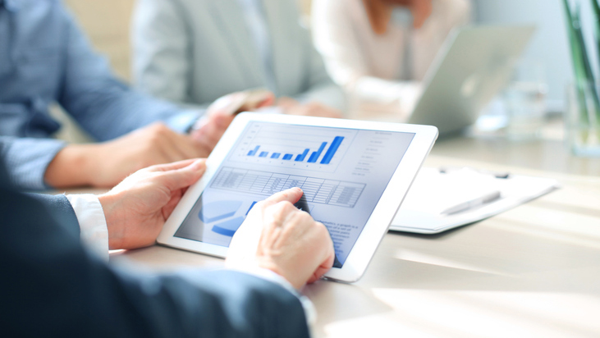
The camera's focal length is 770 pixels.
Tell me how wide the tablet @ (x=313, y=164) is.
Options: 36 mm | 75 mm | 155 mm
Answer: 155 mm
What's the span of the tablet @ (x=313, y=164) along its longest direction?
Options: 145 mm | 235 mm
Answer: 235 mm
What is the distance between the camera and the tablet @ (x=313, y=164)?
Options: 363 mm | 518 mm | 739 mm
Answer: 739 mm
